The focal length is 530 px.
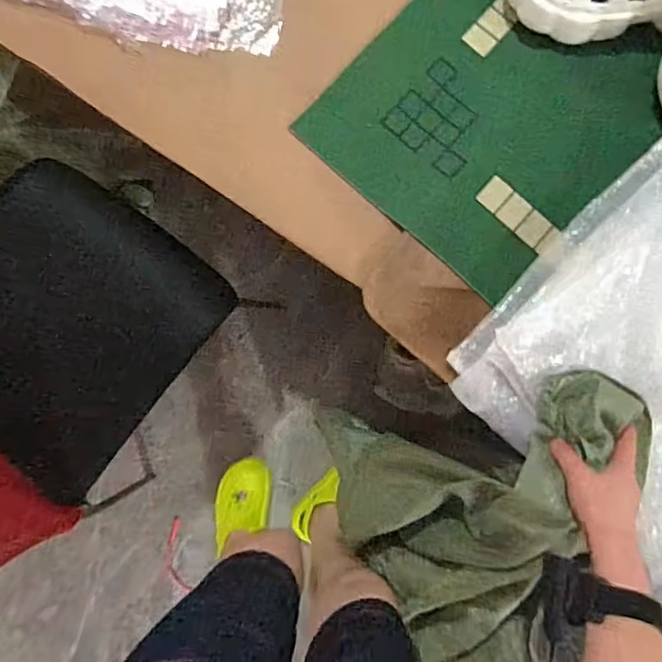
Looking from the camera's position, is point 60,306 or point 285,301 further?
point 285,301

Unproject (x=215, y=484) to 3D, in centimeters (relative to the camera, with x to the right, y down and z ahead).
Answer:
(-27.9, 36.5, 137.8)

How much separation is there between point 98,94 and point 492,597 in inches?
34.59

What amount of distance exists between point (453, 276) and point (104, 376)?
67.8 centimetres

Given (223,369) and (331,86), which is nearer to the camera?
(331,86)

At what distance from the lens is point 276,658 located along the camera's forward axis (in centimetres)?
62.0

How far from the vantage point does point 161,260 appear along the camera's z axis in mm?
999

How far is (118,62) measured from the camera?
65.7 centimetres

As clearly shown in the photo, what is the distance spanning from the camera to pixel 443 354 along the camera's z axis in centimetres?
62.2

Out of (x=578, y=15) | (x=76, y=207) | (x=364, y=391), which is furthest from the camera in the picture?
(x=364, y=391)

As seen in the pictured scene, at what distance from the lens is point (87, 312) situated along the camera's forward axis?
1.00 m

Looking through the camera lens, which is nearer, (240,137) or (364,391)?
(240,137)

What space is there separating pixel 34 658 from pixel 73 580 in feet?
0.63

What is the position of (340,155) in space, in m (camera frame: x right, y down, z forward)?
(0.013, -0.222, 0.648)

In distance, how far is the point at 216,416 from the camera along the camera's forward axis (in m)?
1.38

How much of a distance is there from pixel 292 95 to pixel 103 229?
1.669 feet

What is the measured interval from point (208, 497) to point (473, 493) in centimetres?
85.3

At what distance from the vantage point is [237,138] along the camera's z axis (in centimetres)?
66.7

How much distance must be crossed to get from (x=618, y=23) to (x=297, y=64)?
0.40 meters

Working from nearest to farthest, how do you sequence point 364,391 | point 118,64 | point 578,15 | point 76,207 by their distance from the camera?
1. point 578,15
2. point 118,64
3. point 76,207
4. point 364,391

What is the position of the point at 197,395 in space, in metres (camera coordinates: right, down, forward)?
(-0.327, 0.152, 1.366)

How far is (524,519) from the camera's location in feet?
1.92

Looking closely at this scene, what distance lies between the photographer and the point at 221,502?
51.08 inches
